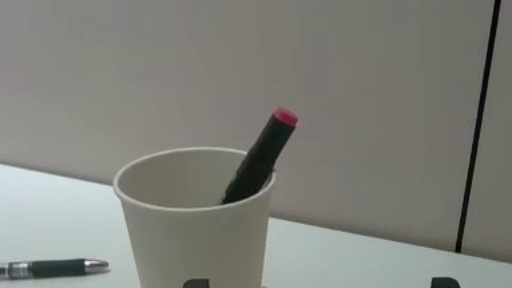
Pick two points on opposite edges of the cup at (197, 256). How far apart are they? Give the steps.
Actual size: about 7.1 cm
Edge pixels: (132, 249), (262, 264)
Size in the image = sqrt((262 - 132)^2 + (264 - 249)^2) = 131 px
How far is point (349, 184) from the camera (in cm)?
45.4
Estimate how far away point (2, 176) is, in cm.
56.5
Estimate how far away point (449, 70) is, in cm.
38.7
